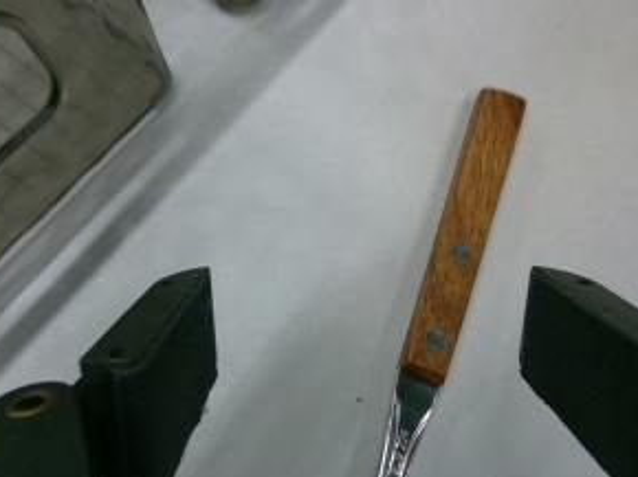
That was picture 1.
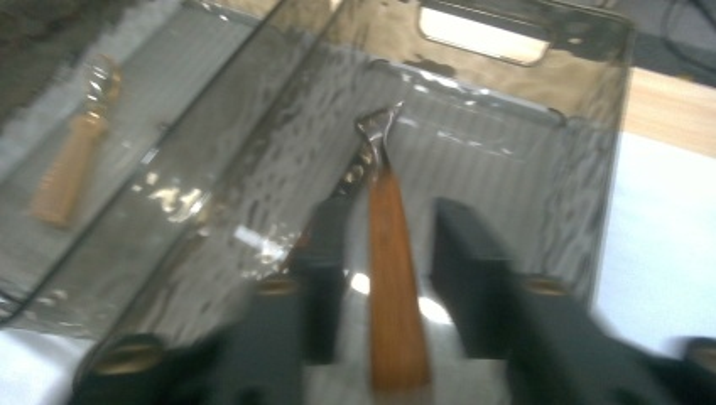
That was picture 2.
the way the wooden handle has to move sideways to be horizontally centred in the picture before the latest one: left.
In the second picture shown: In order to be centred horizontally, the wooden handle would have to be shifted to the right.
